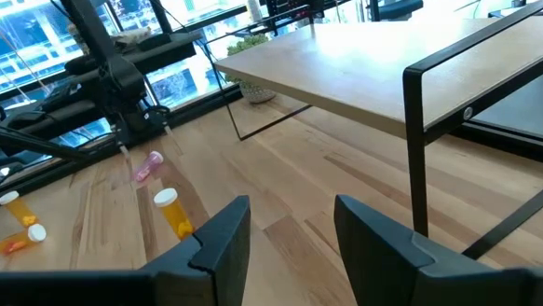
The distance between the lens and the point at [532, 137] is 33.8 cm.
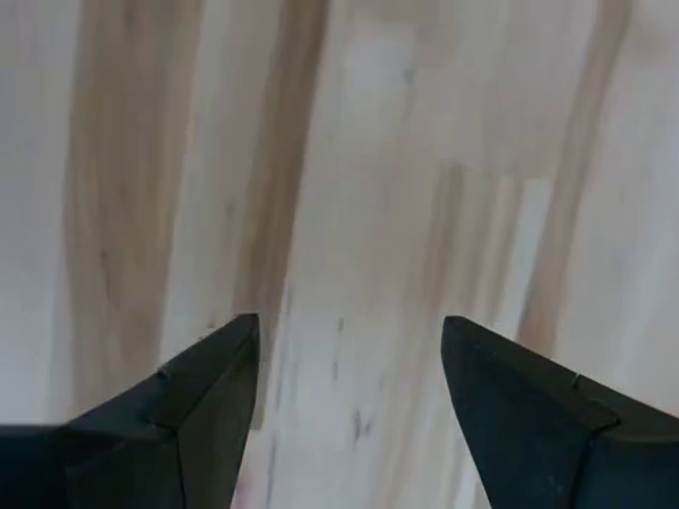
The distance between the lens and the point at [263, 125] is 16.4 cm.
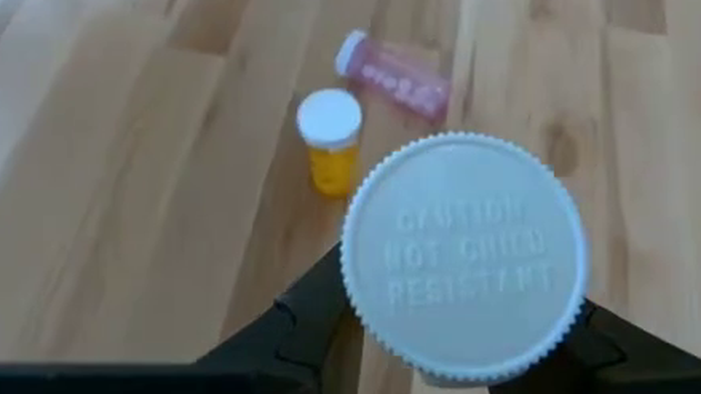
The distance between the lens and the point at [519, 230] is 6.0 cm.
